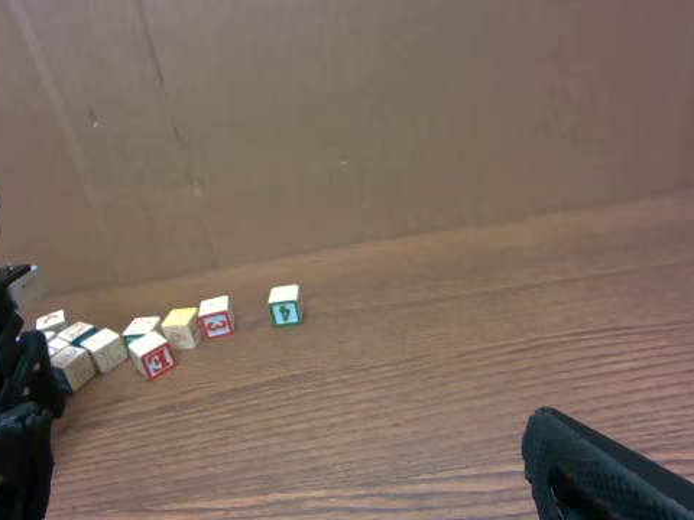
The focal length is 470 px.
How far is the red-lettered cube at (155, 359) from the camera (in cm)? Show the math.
Physical size ≈ 4.2 cm
Edge pixels: (142, 336), (163, 374)
Size in the image = sqrt((163 - 142)^2 + (374 - 336)^2) = 43 px
Distance from the camera = focal length * physical size / size in the image = 470 * 4.2 / 43 = 45.9 cm
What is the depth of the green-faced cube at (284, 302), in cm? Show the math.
Physical size ≈ 4.1 cm
Edge pixels: (282, 286), (287, 326)
Size in the image = sqrt((287 - 282)^2 + (326 - 286)^2) = 40 px
Distance from the camera = focal length * physical size / size in the image = 470 * 4.1 / 40 = 48.2 cm
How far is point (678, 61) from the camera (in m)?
0.527
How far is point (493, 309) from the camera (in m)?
0.435
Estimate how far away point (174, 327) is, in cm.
47.1
